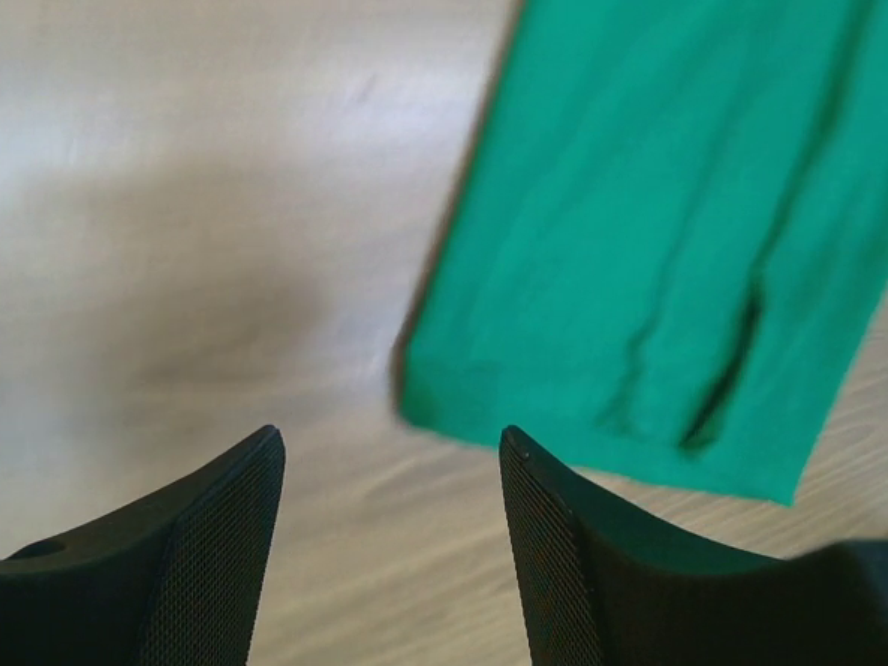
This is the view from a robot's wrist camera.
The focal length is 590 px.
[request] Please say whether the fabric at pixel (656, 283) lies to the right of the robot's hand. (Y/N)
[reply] Y
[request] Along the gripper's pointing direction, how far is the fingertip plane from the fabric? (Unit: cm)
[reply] 11.6 cm
